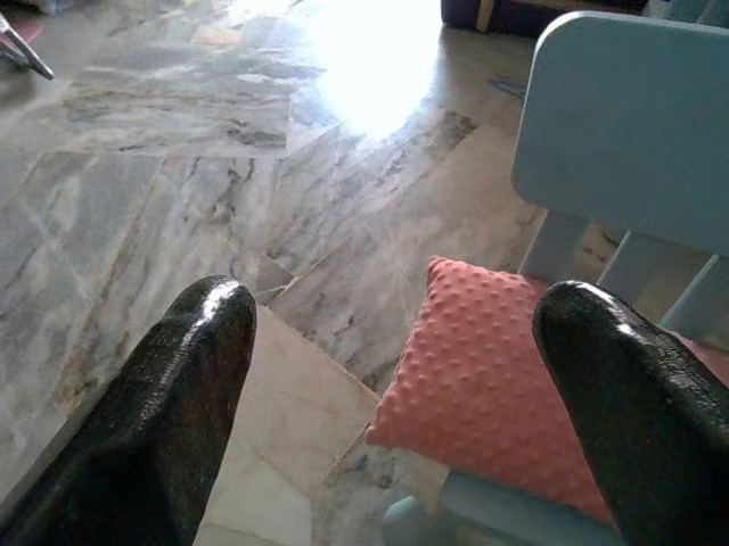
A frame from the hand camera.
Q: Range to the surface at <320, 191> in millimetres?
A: Close to 1178 mm.
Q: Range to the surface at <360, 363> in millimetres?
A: Close to 893 mm.
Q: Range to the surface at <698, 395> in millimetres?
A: Close to 63 mm.
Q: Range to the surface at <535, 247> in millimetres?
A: Close to 543 mm.
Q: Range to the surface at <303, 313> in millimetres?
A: Close to 952 mm.
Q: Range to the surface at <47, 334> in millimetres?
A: Close to 899 mm.
